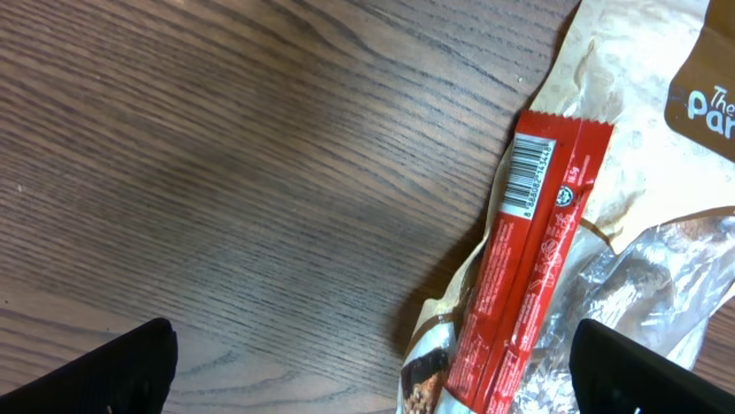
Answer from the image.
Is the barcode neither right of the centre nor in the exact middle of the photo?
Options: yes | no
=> no
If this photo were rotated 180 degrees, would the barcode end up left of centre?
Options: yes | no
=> yes
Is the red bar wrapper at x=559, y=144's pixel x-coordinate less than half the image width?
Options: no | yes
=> no
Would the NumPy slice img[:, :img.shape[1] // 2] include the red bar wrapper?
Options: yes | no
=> no
